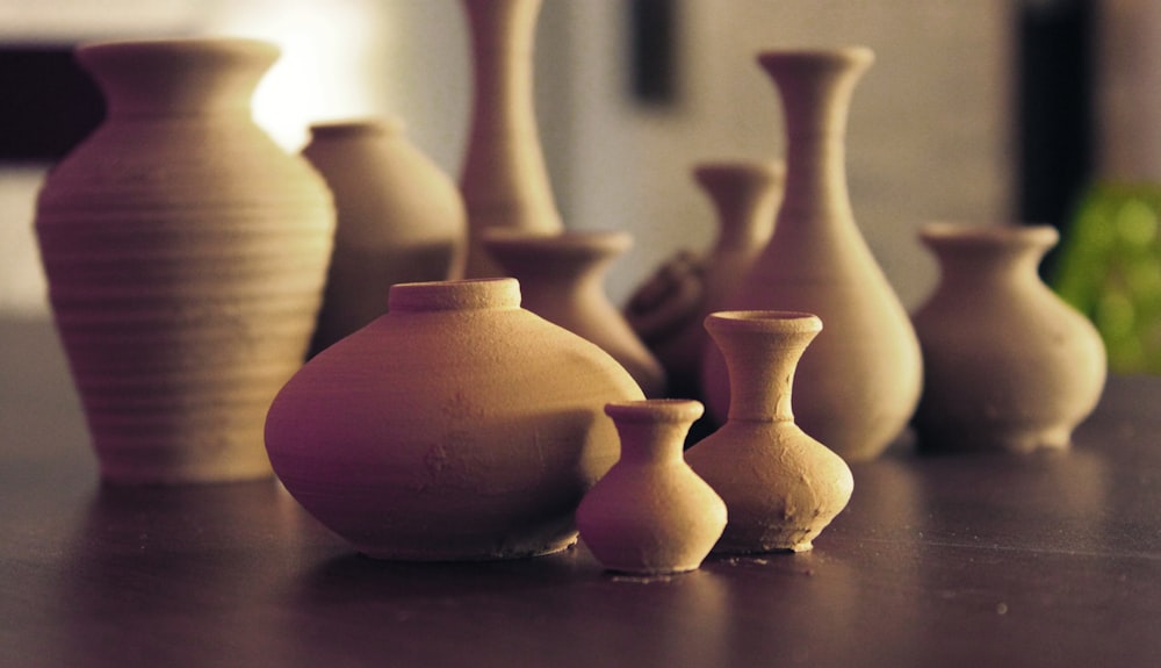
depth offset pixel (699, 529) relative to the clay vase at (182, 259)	-12.8 cm.
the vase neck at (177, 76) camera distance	70.1 cm.
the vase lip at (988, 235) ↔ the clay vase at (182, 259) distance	23.2 cm.
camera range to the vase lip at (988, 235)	73.8 cm.
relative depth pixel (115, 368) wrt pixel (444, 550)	12.0 cm.
